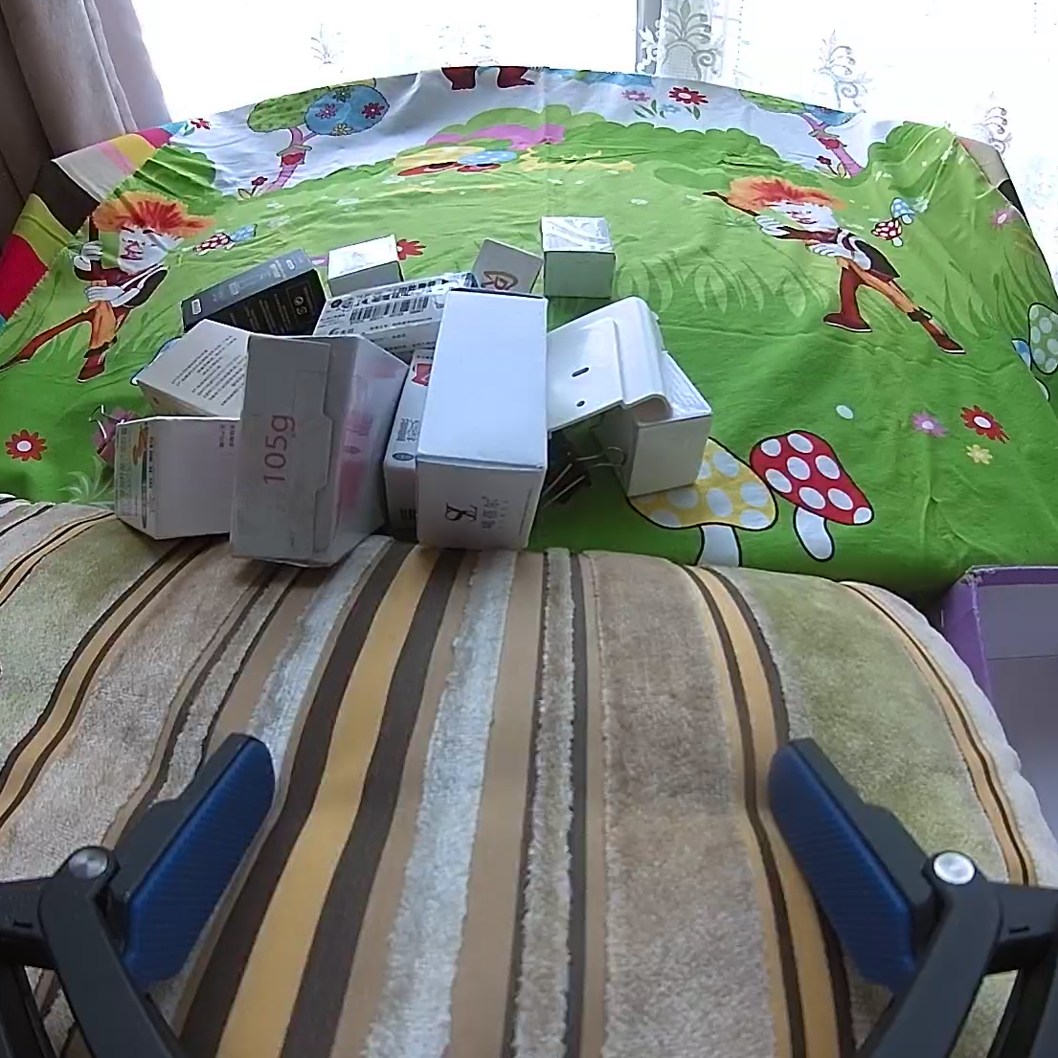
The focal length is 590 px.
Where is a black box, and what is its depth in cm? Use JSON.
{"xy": [275, 298], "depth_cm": 28.9}
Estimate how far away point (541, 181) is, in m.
0.420
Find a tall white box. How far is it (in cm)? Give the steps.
Pixel: (483, 449)
Edge pixels: (424, 416), (546, 424)
Size in the image = √((546 − 424)² + (424 − 416)²) = 122 px
Actual size ≈ 3.4 cm
Depth = focal length × actual size ÷ size in the image = 590 × 3.4 ÷ 122 = 16.4 cm
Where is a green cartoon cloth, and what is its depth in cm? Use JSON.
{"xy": [860, 306], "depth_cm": 32.0}
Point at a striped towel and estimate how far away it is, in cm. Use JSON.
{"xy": [520, 955], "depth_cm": 7.7}
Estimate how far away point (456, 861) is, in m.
0.091
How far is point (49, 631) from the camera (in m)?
0.135
